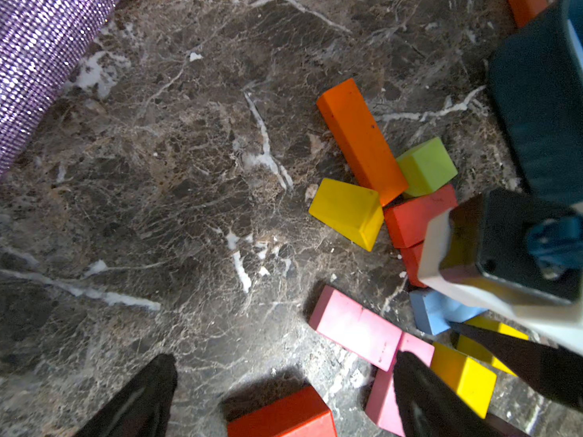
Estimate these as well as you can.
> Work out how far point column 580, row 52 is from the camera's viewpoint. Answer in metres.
About 0.251 m
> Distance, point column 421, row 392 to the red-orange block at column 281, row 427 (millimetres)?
About 102 mm
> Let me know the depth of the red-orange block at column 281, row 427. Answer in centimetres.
About 15.0 cm
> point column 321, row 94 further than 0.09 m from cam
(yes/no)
Yes
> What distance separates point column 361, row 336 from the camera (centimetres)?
About 17.9 cm
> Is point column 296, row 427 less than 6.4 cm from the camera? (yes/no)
No
